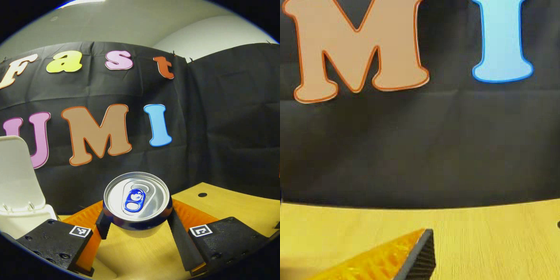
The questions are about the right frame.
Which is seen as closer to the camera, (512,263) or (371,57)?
(512,263)

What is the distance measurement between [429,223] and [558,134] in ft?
1.290

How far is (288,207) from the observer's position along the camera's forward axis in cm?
77.5

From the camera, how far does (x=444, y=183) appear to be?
761mm

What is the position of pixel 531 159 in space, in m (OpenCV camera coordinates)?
(0.270, 0.056, 0.736)

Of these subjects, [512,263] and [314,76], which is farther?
[314,76]

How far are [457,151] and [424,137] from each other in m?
0.088

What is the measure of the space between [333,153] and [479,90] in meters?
0.392

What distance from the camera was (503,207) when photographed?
2.259 ft

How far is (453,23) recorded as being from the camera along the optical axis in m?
0.671

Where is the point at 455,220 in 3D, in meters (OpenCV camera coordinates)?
(0.071, 0.198, 0.660)

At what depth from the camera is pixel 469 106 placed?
71.1cm

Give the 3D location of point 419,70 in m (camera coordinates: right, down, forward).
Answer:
(-0.004, -0.179, 0.695)

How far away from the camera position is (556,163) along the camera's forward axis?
73.7cm

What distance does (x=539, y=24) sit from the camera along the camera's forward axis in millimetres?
662

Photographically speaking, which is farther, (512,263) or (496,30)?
(496,30)

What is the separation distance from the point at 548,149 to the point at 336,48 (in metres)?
0.582

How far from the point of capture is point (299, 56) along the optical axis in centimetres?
69.8

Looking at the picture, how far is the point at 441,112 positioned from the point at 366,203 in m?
0.325

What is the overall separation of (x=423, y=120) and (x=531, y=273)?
442 mm

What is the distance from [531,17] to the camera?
66.0 cm
